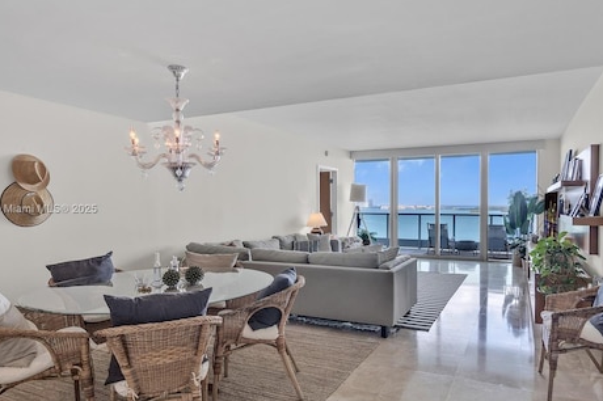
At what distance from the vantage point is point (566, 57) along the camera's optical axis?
245cm

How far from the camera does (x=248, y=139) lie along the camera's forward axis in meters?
6.40

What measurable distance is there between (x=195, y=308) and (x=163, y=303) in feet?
0.55

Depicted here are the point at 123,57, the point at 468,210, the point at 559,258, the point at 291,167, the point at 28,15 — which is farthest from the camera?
the point at 468,210

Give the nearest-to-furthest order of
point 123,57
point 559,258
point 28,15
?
point 28,15 < point 123,57 < point 559,258

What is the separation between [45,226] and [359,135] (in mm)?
5413

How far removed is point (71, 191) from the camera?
163 inches

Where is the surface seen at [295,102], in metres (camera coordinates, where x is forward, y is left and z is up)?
(3.93, 0.04, 0.95)

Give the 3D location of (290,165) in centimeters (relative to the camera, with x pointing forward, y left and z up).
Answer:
(749, 17, 64)

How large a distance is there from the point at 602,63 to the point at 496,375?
2.38 m

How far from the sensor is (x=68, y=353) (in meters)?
2.37

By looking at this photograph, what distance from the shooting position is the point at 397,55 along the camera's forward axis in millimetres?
2560

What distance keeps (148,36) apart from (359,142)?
657 centimetres

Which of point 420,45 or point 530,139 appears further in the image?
point 530,139

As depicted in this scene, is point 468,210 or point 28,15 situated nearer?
point 28,15

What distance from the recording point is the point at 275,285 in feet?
9.28

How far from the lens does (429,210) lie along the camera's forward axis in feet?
30.6

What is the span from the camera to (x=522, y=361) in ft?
10.1

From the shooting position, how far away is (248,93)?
11.8ft

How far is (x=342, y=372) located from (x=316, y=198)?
17.7 ft

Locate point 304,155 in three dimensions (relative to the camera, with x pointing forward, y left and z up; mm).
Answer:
(8009, -101, 901)

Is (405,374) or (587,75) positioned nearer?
(405,374)

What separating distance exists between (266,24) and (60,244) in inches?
121
